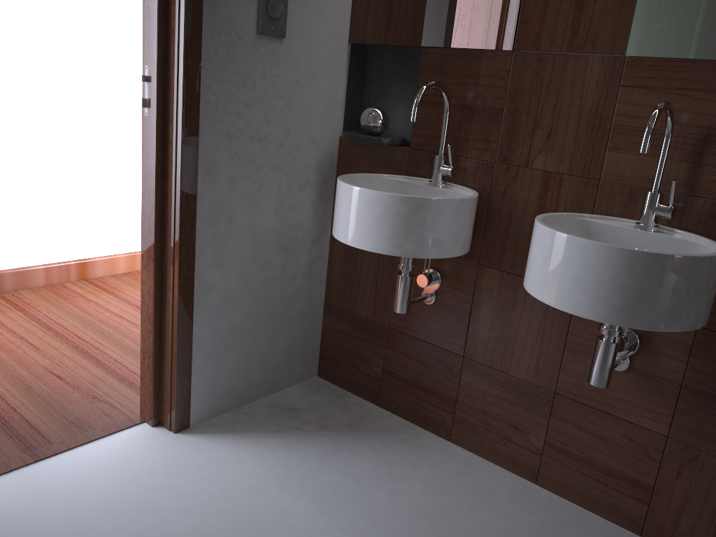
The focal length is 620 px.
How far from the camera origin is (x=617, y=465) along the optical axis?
5.75 feet

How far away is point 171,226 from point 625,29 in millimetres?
1343

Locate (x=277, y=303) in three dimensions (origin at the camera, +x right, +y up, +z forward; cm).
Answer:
(-29, -12, 221)

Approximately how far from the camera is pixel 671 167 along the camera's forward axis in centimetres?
155

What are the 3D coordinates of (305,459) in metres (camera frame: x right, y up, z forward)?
(-0.16, -0.60, 1.94)

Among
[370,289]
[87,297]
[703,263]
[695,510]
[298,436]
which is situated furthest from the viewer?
[87,297]

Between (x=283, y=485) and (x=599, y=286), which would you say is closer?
(x=599, y=286)

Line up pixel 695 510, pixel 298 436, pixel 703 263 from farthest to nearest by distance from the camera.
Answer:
pixel 298 436, pixel 695 510, pixel 703 263

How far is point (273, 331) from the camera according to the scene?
223 cm

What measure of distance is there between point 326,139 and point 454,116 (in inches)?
19.3

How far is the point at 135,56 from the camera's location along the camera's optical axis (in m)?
3.23

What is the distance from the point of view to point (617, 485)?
1.76 metres

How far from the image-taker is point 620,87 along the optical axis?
1.60m

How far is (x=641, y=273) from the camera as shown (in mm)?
1260

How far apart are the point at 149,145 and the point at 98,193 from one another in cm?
166

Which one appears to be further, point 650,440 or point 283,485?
point 283,485

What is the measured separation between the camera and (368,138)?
6.66 ft

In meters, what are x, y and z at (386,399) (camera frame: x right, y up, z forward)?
(0.10, -0.48, 2.28)

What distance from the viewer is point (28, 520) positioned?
1.56 m

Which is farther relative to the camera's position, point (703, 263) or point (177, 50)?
point (177, 50)

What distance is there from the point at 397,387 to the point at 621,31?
1334mm

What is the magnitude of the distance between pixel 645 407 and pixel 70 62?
288 cm

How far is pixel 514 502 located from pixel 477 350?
46 cm
